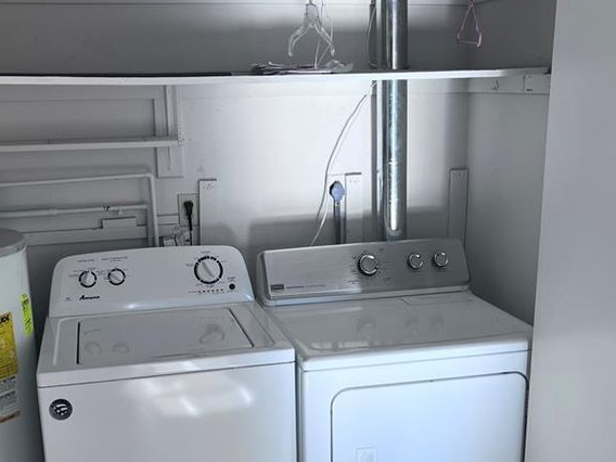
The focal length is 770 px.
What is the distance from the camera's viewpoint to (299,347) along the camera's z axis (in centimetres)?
202

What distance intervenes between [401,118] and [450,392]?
0.96 metres

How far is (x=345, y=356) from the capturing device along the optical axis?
6.44 ft

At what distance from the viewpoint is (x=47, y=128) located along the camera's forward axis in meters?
2.43

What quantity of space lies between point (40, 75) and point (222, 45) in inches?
26.4

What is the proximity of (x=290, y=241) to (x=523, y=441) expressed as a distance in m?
1.03

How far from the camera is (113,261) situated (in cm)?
236

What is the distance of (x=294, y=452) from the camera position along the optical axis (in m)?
2.01

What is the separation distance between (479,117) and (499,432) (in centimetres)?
112

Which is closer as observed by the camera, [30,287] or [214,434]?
[214,434]

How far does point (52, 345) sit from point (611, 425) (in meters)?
1.39

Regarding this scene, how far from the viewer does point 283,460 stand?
200 centimetres

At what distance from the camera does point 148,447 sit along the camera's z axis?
1883 mm

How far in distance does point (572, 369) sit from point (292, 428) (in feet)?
2.33

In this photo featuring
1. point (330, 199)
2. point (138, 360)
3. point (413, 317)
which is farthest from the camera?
point (330, 199)

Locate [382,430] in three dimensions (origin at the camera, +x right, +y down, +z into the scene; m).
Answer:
(0.20, 0.53, 2.02)

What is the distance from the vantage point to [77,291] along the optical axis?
2297 millimetres

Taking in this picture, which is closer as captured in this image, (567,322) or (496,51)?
(567,322)

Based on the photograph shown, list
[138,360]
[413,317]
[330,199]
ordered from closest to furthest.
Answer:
[138,360] < [413,317] < [330,199]

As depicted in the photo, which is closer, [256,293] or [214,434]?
[214,434]

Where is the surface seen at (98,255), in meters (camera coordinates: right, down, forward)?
(-0.66, 0.08, 2.37)

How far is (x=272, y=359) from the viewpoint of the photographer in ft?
6.40

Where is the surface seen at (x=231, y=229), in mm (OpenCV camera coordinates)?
(-264, -5, 2648)
